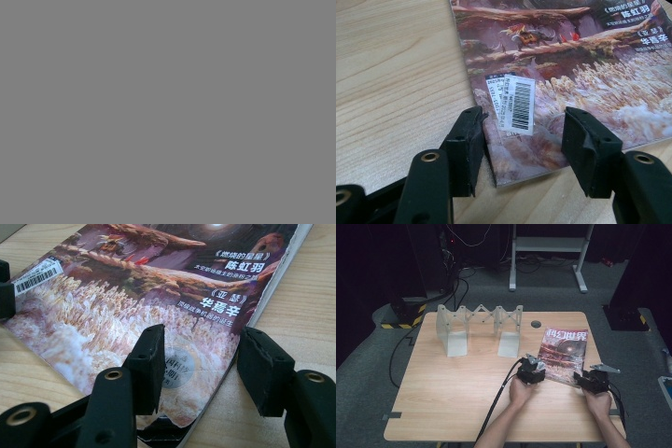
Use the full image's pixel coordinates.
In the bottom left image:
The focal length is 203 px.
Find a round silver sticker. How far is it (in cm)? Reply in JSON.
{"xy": [176, 366], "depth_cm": 9.6}
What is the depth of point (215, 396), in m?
0.096
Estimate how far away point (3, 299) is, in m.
0.129
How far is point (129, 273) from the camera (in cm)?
14.4
